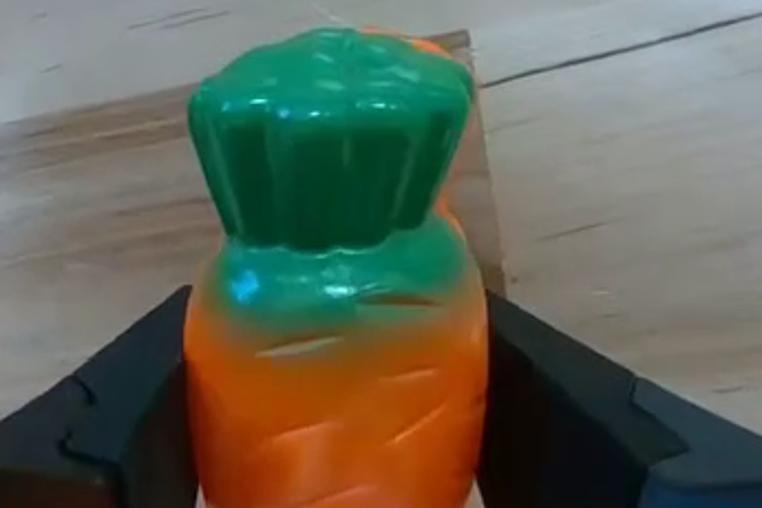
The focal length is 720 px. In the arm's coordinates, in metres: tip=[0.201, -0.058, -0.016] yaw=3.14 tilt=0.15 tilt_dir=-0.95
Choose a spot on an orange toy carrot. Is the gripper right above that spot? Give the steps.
Orange toy carrot: pixel (336, 425)
Going straight down, the gripper lands at: (343, 323)
Gap right in the picture ~ -0.001 m
Gap up in the picture ~ 0.003 m
Picture right, in the arm's axes = (cos(yaw), sin(yaw)) = (cos(3.14), sin(3.14)) = (-1.000, 0.002)
Picture up, in the arm's axes = (-sin(yaw), cos(yaw)) = (-0.002, -1.000)
Move = gap right * picture right + gap up * picture up = -0.001 * (-1.000, 0.002) + 0.003 * (-0.002, -1.000) = (0.001, -0.003) m
New position = tip + move = (0.201, -0.058) + (0.001, -0.003) = (0.202, -0.061) m
Length of the move = sqrt(0.001**2 + (-0.003)**2) = 0.003 m
Lined up (within 0.02 m)? 0.003 < 0.02, so yes
